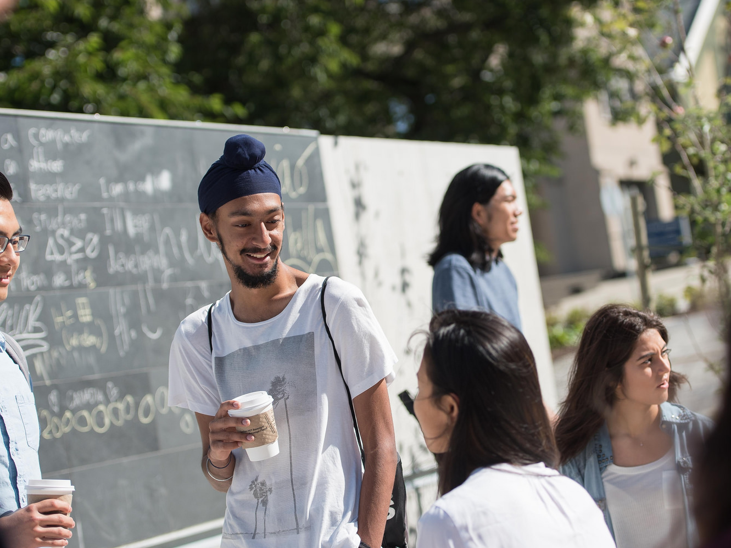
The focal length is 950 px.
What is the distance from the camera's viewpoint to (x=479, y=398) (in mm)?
2247

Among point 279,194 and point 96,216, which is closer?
point 279,194

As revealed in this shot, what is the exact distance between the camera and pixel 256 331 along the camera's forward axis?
3009 millimetres

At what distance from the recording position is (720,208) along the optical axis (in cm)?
663

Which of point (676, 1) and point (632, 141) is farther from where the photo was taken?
point (632, 141)

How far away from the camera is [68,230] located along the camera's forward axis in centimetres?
478

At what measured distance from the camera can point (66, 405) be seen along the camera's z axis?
4.65 meters

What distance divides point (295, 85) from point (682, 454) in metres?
10.5

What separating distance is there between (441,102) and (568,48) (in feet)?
8.14

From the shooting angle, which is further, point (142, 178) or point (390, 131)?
point (390, 131)

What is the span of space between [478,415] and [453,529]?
0.31 meters

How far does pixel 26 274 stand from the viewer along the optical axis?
14.9 ft

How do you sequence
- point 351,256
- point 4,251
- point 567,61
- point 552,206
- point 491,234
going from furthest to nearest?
point 552,206 → point 567,61 → point 351,256 → point 491,234 → point 4,251

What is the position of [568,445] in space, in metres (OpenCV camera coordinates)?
(0.66, 0.56, 3.09)

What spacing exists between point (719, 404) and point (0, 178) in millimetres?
2355

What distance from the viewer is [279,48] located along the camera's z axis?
12670 mm

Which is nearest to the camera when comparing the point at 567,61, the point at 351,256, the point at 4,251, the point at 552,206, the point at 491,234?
the point at 4,251

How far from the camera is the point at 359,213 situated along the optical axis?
6476 millimetres

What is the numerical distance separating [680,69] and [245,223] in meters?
6.70

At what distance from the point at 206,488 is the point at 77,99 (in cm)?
536

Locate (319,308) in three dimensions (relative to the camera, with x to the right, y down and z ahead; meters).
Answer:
(-0.14, 0.11, 2.99)

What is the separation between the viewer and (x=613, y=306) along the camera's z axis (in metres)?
3.23

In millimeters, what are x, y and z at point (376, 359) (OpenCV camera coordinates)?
(34, 262, 2929)
